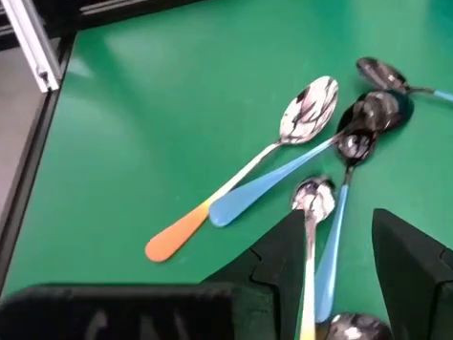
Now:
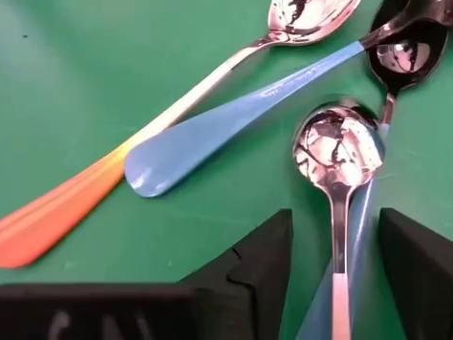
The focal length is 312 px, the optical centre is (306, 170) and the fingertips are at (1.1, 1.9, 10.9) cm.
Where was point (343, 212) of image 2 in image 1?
[313, 235]
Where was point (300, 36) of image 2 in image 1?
[296, 141]
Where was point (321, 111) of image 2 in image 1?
[307, 180]
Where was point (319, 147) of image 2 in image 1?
[305, 200]
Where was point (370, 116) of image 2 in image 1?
[332, 183]
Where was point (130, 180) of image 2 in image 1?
[211, 219]
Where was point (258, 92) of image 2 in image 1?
[274, 173]
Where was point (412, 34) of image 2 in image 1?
[357, 138]
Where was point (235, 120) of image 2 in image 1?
[264, 186]
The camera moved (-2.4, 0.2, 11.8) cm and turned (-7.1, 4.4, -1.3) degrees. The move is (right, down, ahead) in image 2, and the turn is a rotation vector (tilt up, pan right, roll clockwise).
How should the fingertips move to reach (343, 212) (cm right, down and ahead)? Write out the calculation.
In image 1: (313, 235)
Lens distortion: small
With the camera's turn undone = (313, 235) rotated by (7.1, -4.4, 1.3) degrees = (288, 195)
Shift in x = 288 − 343 = -55 px
Pixels from centre = 288 − 306 = -18 px
Depth = (focal length × move right − pixels from centre × move ahead) ÷ shift = (312 × (-2.4) − (-18) × 11.8) ÷ (-55) = (-748.8 − (-212.4)) ÷ (-55) = -536.4 ÷ (-55) = 9.8 cm
Right of the camera = (x − centre x) × depth ÷ focal length = (343 − 306) × 9.8 ÷ 312 = 1.2 cm
Down from the camera = (y − centre y) × depth ÷ focal length = (212 − 170) × 9.8 ÷ 312 = 1.3 cm
From the fingertips = (right, down, depth) − fingertips = (1.2, 1.3, 9.8) − (1.1, 1.9, 10.9) = (0.1, -0.6, -1.1) cm
Would closing now pinch that exact spot? yes
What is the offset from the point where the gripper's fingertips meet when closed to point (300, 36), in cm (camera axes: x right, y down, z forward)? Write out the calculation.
In image 1: (296, 141)
Lens distortion: small
With the camera's turn undone = (296, 141) rotated by (7.1, -4.4, 1.3) degrees = (273, 101)
Shift in y = 101 − 36 = 65 px
Pixels from centre = 101 − 170 = -69 px
Depth = (focal length × move down − pixels from centre × move ahead) ÷ shift = (312 × 0.2 − (-69) × 11.8) ÷ 65 = (62.4 − (-814.2)) ÷ 65 = 876.6 ÷ 65 = 13.5 cm
Right of the camera = (x − centre x) × depth ÷ focal length = (300 − 306) × 13.5 ÷ 312 = -0.3 cm
Down from the camera = (y − centre y) × depth ÷ focal length = (36 − 170) × 13.5 ÷ 312 = -5.8 cm
From the fingertips = (right, down, depth) − fingertips = (-0.3, -5.8, 13.5) − (1.1, 1.9, 10.9) = (-1.4, -7.7, 2.6) cm
Would closing now pinch that exact spot? no
